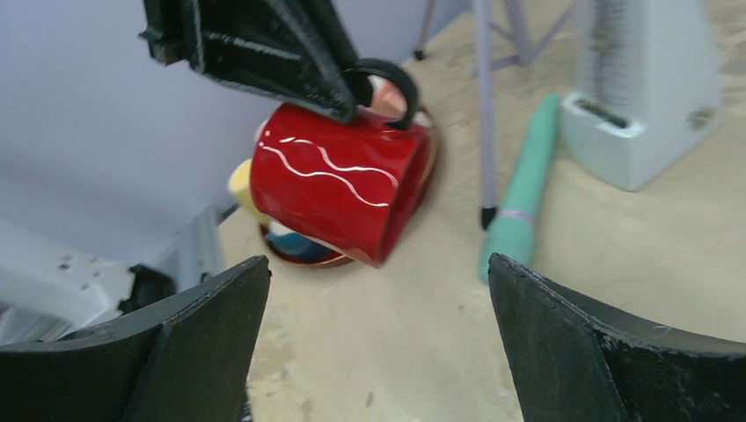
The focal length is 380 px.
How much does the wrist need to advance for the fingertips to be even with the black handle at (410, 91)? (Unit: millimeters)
83 mm from the fingertips.
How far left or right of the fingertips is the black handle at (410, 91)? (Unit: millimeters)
My estimate is 16 mm to the right.
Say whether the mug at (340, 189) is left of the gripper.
yes
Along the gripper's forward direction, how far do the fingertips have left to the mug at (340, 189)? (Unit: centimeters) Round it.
6 cm along the approach axis.
